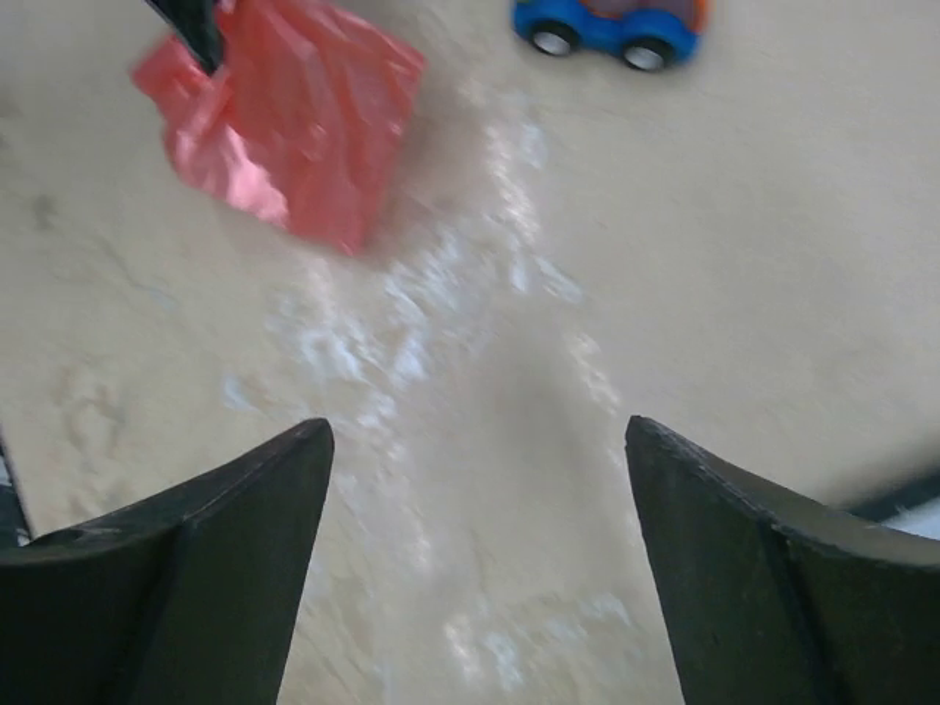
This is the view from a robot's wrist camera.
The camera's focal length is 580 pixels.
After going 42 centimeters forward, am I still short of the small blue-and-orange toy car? nope
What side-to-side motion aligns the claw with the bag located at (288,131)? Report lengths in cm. To be in line with the bag, the fingertips should slide 8.5 centimeters left.
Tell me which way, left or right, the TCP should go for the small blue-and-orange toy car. Aligning the TCP with the small blue-and-orange toy car requires a shift to the right.
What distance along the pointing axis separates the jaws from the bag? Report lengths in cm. The fingertips would come level with the bag after a forward move of 16.0 centimeters.
